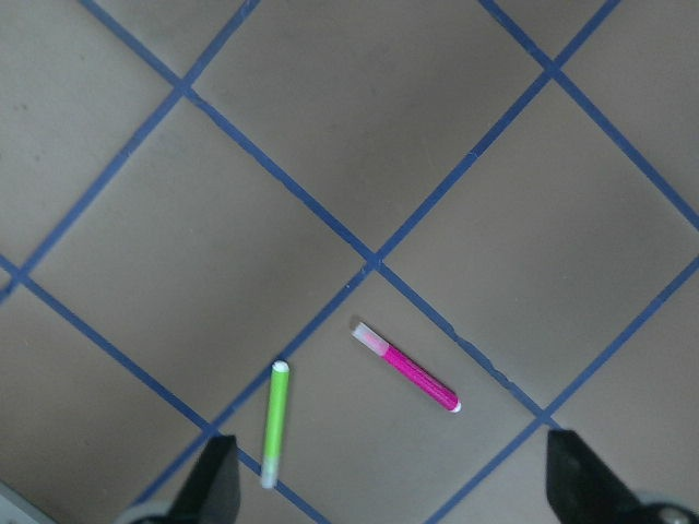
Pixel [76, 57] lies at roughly 45.5 cm from the camera.
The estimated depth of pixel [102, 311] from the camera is 49.5 cm.
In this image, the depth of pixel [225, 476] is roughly 13.2 cm.
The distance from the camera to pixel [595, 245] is 49.5 cm.
